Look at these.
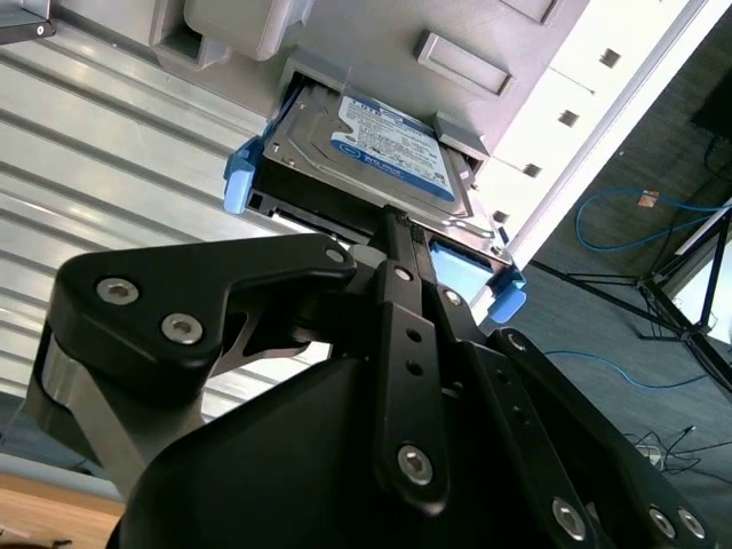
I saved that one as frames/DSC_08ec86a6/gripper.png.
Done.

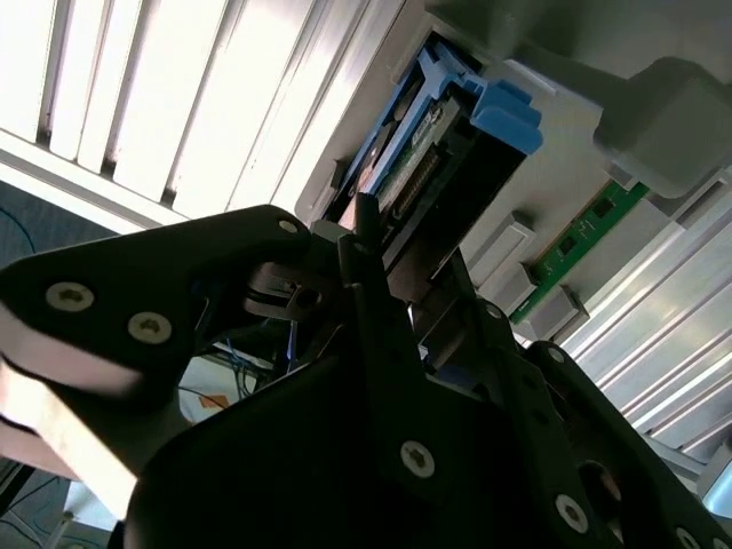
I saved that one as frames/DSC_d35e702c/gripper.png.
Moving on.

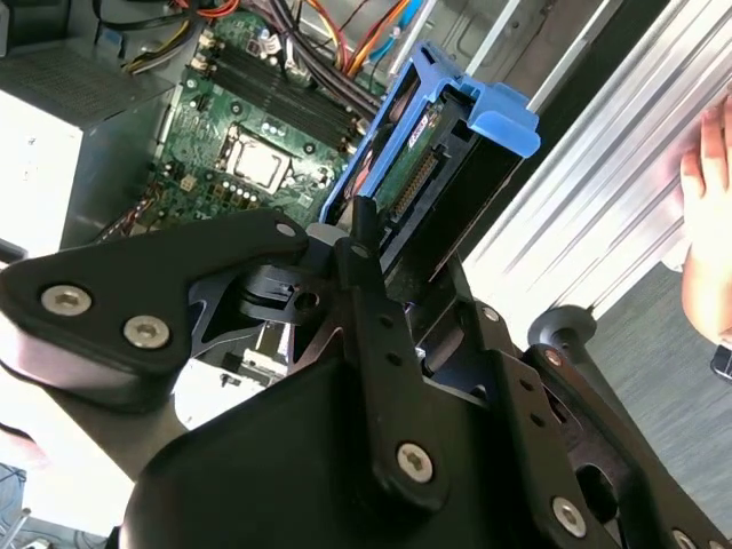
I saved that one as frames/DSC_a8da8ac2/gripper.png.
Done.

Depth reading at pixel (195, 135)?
It's about 0.429 metres away.
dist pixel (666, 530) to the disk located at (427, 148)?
The distance is about 0.100 metres.
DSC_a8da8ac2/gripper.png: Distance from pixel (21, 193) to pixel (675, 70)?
They're about 0.538 metres apart.
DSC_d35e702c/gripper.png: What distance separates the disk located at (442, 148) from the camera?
Looks like 0.116 metres.
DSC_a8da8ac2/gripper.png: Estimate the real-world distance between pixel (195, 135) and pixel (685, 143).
It comes to 0.470 metres.
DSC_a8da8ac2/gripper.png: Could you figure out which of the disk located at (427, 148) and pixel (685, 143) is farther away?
Pixel (685, 143) is the more distant one.
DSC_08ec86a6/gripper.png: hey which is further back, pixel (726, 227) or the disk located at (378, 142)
Pixel (726, 227) is deeper.
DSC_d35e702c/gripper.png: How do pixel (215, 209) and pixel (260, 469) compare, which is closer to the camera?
Pretty sure it's pixel (260, 469).
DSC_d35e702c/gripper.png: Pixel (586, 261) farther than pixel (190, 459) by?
Looks like 0.237 metres.
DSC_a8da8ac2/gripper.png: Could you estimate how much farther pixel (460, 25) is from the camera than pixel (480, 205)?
Close to 0.253 metres.
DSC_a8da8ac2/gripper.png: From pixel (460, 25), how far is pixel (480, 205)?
approx 0.320 metres
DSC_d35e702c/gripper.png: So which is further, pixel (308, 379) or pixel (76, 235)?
Pixel (76, 235) is further away.
